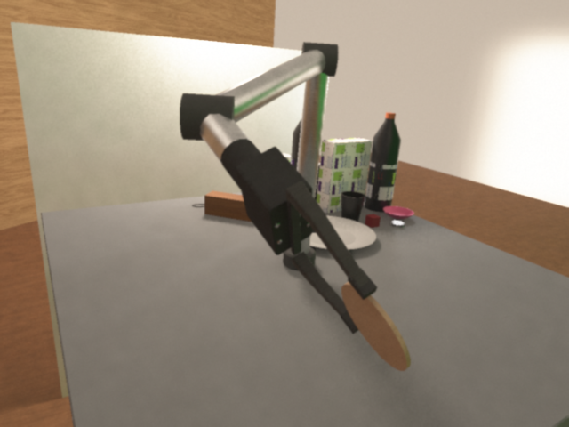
Comparing how far the spot at pixel (382, 173) and the spot at pixel (287, 132) are from the camera, the farther is the spot at pixel (287, 132).
The distance from the camera to the coaster at pixel (377, 328) is 35 cm.
The nearer to the camera, of the spot at pixel (278, 135) and the cup at pixel (351, 205), is the cup at pixel (351, 205).
The distance separating the bottle at pixel (383, 165) and the cup at pixel (351, 205) is roughly 19 cm.
